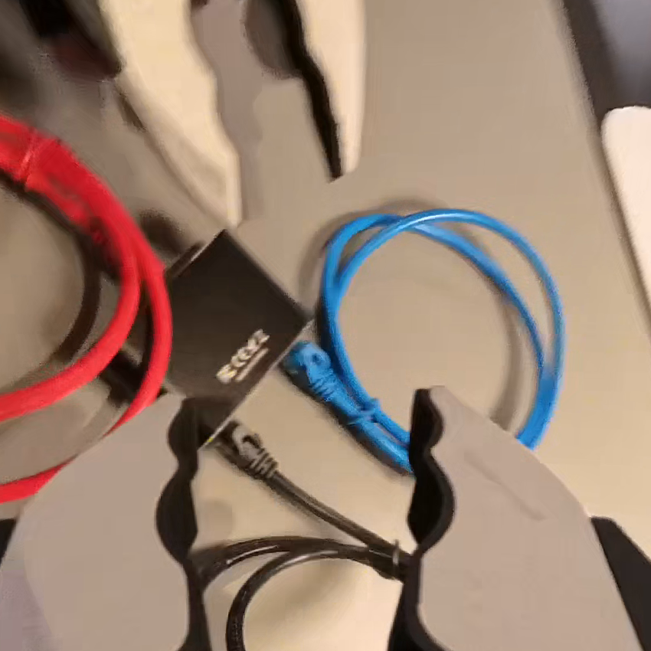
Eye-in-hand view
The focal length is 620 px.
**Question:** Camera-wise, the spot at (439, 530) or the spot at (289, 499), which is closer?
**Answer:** The spot at (439, 530)

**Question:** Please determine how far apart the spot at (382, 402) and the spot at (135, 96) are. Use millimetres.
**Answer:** Approximately 163 mm

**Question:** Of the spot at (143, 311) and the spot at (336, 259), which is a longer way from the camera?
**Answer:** The spot at (336, 259)

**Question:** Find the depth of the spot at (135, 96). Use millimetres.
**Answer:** Approximately 196 mm

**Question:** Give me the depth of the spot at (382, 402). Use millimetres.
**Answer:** Approximately 290 mm

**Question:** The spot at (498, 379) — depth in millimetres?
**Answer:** Approximately 330 mm

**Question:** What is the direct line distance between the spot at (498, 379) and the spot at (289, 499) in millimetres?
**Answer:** Approximately 140 mm

